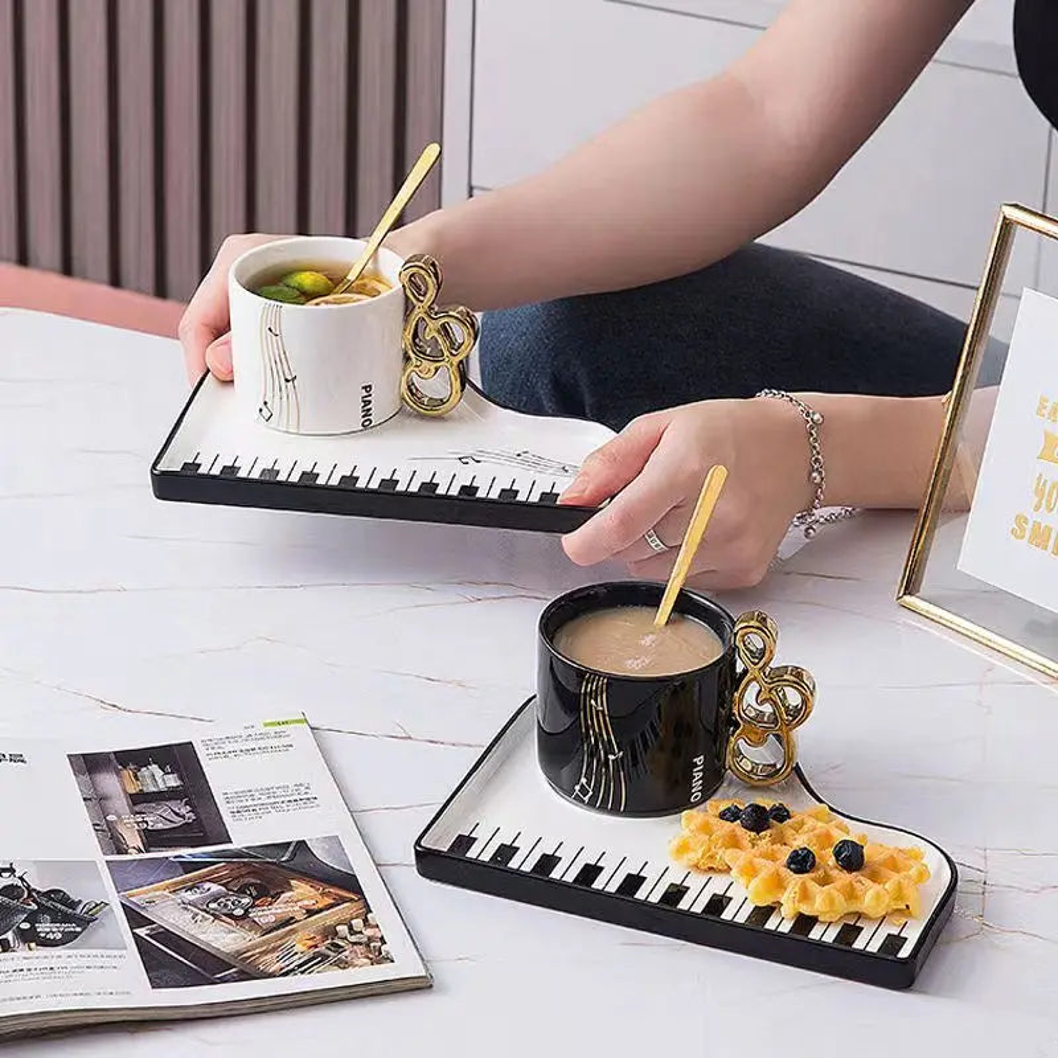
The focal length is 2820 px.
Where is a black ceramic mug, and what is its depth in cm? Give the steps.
Position in the image: (665, 713)
Edge pixels: (538, 718), (811, 702)
Span in pixels = sqrt((811 - 538)^2 + (718 - 702)^2) = 273 px
Physical span ≈ 11.4 cm
Depth = focal length * physical span / span in pixels = 2820 * 11.4 / 273 = 117.8 cm
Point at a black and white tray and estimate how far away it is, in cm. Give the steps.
Position in the image: (642, 870)
Edge pixels: (439, 815), (935, 942)
Span in pixels = sqrt((935 - 439)^2 + (942 - 815)^2) = 512 px
Physical span ≈ 20.7 cm
Depth = focal length * physical span / span in pixels = 2820 * 20.7 / 512 = 114.0 cm
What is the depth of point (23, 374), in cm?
159.0
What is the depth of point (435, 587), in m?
1.385
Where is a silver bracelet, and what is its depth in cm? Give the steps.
Position in the image: (813, 470)
Edge pixels: (791, 394), (825, 524)
Span in pixels = sqrt((825 - 791)^2 + (524 - 394)^2) = 134 px
Physical span ≈ 6.7 cm
Depth = focal length * physical span / span in pixels = 2820 * 6.7 / 134 = 141.0 cm
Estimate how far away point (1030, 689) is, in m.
1.309
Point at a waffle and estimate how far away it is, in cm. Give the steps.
Position in the image: (810, 888)
Edge pixels: (677, 837), (918, 893)
Span in pixels = sqrt((918 - 677)^2 + (893 - 837)^2) = 247 px
Physical span ≈ 9.9 cm
Depth = focal length * physical span / span in pixels = 2820 * 9.9 / 247 = 113.0 cm
